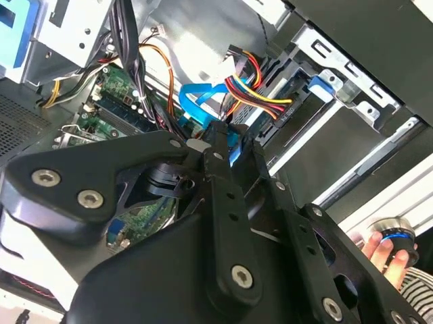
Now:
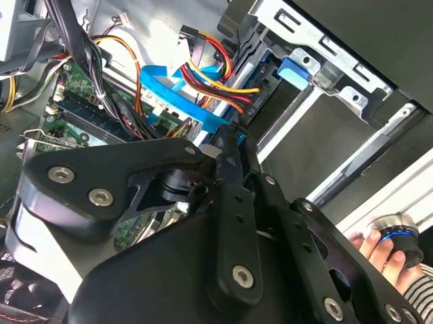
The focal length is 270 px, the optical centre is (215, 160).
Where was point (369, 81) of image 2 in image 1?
[382, 98]
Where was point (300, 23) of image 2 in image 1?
[330, 51]
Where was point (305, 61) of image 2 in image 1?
[331, 79]
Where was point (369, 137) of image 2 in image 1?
[379, 143]
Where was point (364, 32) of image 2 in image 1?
[381, 60]
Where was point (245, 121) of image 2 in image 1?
[277, 126]
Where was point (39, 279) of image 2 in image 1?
hidden
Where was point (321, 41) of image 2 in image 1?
[346, 65]
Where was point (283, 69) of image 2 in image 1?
[313, 85]
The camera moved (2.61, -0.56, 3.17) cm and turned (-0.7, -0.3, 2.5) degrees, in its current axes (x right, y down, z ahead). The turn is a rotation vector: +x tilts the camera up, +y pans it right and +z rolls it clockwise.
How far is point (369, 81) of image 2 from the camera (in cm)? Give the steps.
Same point in image 1: (382, 98)
Lens distortion: small
With the camera's turn undone = (382, 98) rotated by (0.7, 0.3, -2.5) degrees = (382, 87)
Parallax in x = 382 - 369 = 13 px
Pixels from centre = 382 - 215 = 167 px
Depth = (focal length × move right - pixels from centre × move ahead) / parallax = (270 × 2.61 - 167 × 3.17) / 13 = (704.7 - 529.39) / 13 = 175.31 / 13 = 13.5 cm
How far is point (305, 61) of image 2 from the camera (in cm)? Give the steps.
Same point in image 1: (331, 79)
Lens distortion: small
With the camera's turn undone = (331, 79) rotated by (0.7, 0.3, -2.5) degrees = (329, 70)
Parallax in x = 329 - 305 = 24 px
Pixels from centre = 329 - 215 = 114 px
Depth = (focal length × move right - pixels from centre × move ahead) / parallax = (270 × 2.61 - 114 × 3.17) / 24 = (704.7 - 361.38) / 24 = 343.32 / 24 = 14.3 cm
